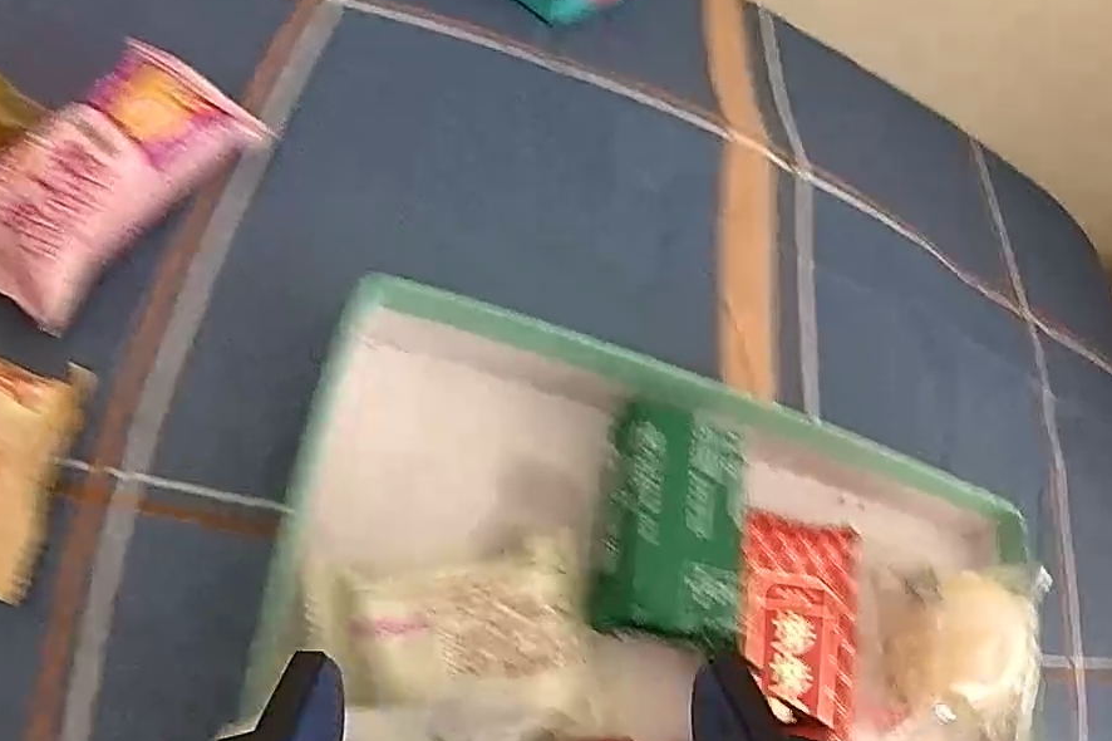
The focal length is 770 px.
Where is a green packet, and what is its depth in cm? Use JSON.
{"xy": [665, 559], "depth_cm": 21.8}
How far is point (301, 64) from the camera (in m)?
0.27
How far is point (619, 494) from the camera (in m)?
0.23
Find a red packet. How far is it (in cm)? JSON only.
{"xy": [798, 570], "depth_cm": 24.7}
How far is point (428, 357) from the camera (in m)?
0.24
